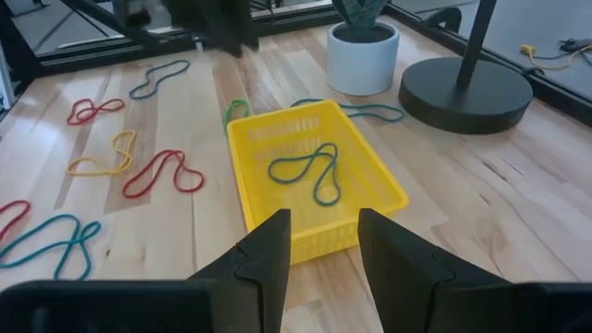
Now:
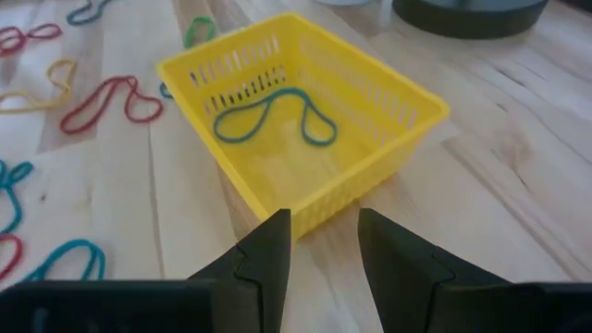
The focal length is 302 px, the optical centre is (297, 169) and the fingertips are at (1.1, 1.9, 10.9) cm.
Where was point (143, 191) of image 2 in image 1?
[186, 253]
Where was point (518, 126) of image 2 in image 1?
[497, 217]
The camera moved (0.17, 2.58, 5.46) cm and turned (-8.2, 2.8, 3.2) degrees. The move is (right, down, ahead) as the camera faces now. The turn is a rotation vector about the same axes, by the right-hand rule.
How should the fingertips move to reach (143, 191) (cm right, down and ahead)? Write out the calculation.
Same point in image 1: (186, 253)
Lens distortion: small
Without the rotation = (186, 253) rotated by (8.2, -2.8, -3.2) degrees = (176, 215)
Disparity in x = 176 - 143 = 33 px
Pixels from centre = 176 - 297 = -121 px
Depth = (focal length * move right - pixels from centre * move ahead) / disparity = (302 * 0.17 - (-121) * 5.46) / 33 = (51.34 - (-660.66)) / 33 = 712 / 33 = 21.6 cm
Right of the camera = (x - centre x) * depth / focal length = (143 - 297) * 21.6 / 302 = -11.0 cm
Down from the camera = (y - centre y) * depth / focal length = (191 - 169) * 21.6 / 302 = 1.6 cm
Offset = (right, down, depth) - fingertips = (-11.0, 1.6, 21.6) - (1.1, 1.9, 10.9) = (-12.1, -0.3, 10.7) cm
Would closing now pinch that exact spot? no
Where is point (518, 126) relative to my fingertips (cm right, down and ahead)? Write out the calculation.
Same point in image 1: (497, 217)
Lens distortion: small
Without the rotation = (497, 217) rotated by (8.2, -2.8, -3.2) degrees = (476, 162)
Disparity in x = 476 - 518 = -42 px
Pixels from centre = 476 - 297 = 179 px
Depth = (focal length * move right - pixels from centre * move ahead) / disparity = (302 * 0.17 - 179 * 5.46) / (-42) = (51.34 - 977.34) / (-42) = -926 / (-42) = 22.0 cm
Right of the camera ~ 16.3 cm
Down from the camera ~ -3.2 cm
Offset = (right, down, depth) - fingertips = (16.3, -3.2, 22.0) - (1.1, 1.9, 10.9) = (15.2, -5.1, 11.1) cm
Would closing now pinch that exact spot? no
